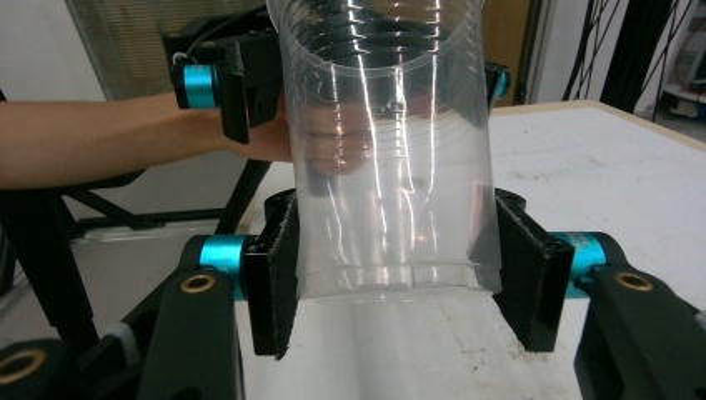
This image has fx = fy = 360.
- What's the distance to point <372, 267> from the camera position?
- 7.9 centimeters
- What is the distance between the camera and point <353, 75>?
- 8.2 centimeters
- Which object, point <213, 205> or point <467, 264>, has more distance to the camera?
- Point <213, 205>
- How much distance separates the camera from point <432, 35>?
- 8.3 centimeters
